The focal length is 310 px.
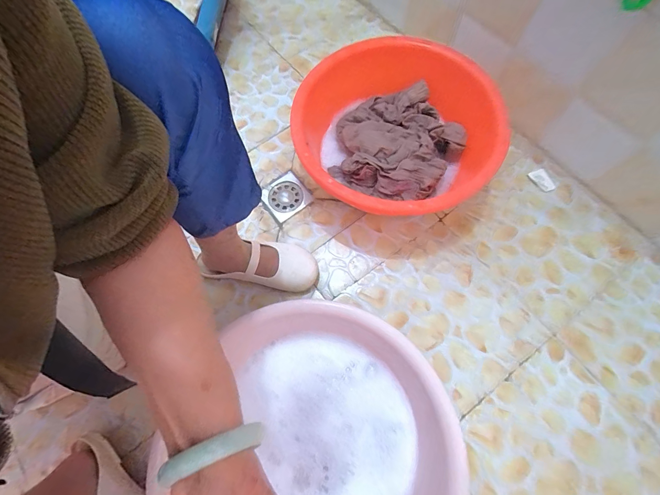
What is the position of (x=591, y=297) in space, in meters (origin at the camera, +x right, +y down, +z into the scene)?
(0.501, 0.095, 0.595)

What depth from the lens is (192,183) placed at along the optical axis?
31.4 centimetres

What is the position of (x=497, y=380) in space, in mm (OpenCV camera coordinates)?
(301, 238, 557)

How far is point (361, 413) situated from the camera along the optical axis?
1.660 ft

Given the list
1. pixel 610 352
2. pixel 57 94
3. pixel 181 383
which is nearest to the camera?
pixel 57 94

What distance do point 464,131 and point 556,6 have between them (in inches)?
9.43

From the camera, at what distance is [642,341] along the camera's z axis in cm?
56.4

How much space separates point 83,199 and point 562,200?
804 millimetres

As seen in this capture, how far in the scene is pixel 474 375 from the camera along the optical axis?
0.56m

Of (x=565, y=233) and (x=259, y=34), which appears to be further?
(x=259, y=34)

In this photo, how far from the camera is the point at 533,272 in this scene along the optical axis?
61.6 centimetres

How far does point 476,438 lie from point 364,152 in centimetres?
56.8

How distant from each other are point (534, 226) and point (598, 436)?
382mm

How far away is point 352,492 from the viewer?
1.530 feet

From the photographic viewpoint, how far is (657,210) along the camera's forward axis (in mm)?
575

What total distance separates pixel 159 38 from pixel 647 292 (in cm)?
85.0

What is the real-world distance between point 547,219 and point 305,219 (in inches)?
20.19

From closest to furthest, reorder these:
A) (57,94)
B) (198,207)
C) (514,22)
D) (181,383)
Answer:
(57,94)
(181,383)
(198,207)
(514,22)

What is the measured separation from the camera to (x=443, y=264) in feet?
2.09

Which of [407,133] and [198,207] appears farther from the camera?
[407,133]

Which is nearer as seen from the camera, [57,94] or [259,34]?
[57,94]

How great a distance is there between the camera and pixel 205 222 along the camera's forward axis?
15.56 inches

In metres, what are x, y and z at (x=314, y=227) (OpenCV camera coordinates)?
(-0.033, -0.044, 0.687)
